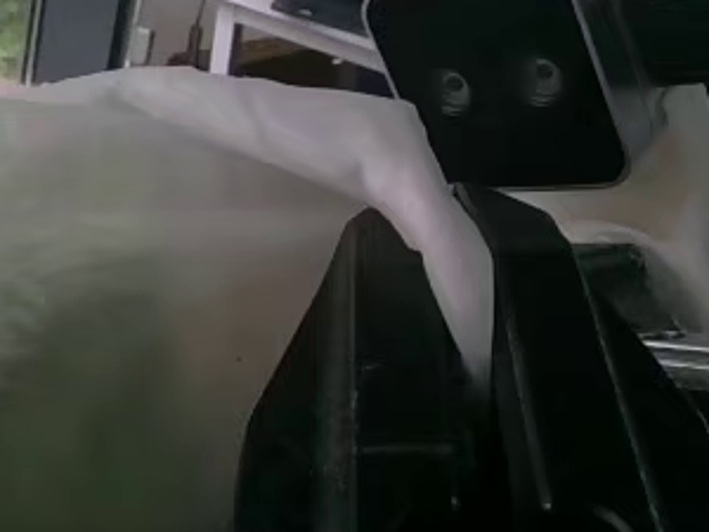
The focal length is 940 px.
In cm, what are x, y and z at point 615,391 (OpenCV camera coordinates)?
(1.8, 0.9, 6.7)

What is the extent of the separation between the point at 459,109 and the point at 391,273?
0.222 feet

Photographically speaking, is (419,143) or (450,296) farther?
(419,143)

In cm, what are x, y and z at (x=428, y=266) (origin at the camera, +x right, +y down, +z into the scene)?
(0.6, 0.0, 7.7)

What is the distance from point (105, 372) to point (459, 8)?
0.261 feet

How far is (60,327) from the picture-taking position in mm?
76

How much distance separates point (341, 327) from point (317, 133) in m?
0.05

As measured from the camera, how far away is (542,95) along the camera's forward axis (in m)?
0.13

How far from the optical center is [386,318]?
72mm

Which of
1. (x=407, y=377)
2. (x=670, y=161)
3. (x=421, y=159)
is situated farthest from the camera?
(x=670, y=161)

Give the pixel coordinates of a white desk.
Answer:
(242,17)

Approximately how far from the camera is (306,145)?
0.12 meters

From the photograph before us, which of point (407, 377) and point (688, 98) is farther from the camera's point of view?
point (688, 98)

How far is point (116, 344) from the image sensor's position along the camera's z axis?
0.08 meters

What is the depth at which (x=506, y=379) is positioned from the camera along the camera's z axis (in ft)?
0.22

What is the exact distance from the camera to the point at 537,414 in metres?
0.06

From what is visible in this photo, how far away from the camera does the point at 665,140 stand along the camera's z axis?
14.4 centimetres
